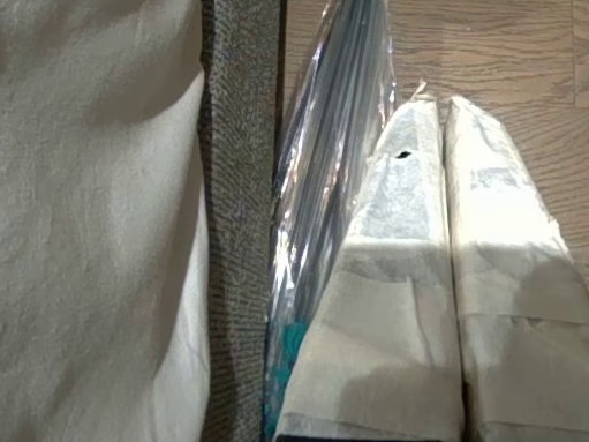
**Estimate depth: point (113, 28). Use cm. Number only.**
22.9

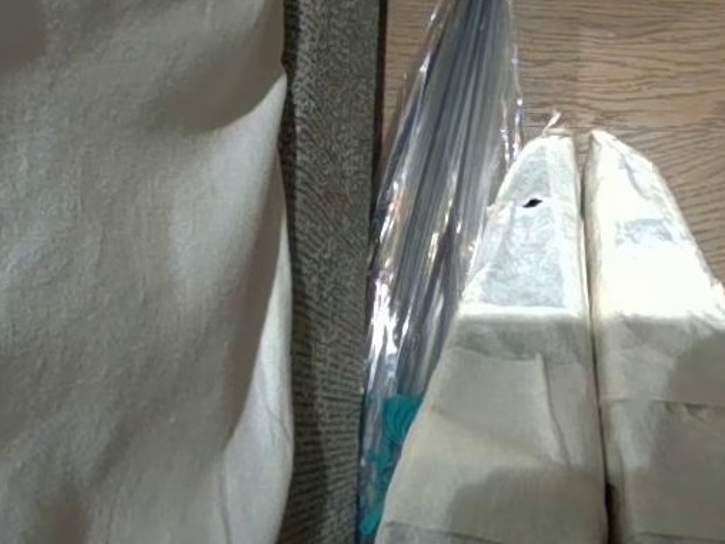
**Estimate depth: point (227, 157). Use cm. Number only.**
27.8

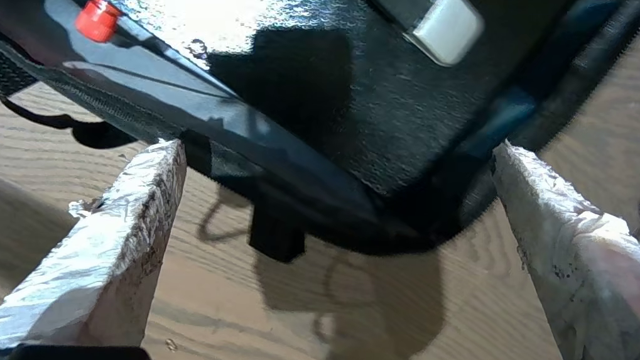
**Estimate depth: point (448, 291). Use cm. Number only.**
43.1

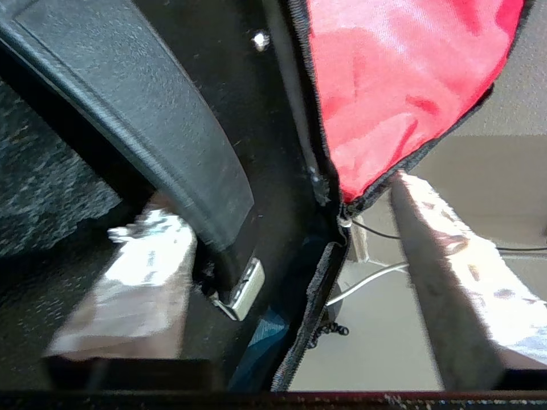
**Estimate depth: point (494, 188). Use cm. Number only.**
42.6

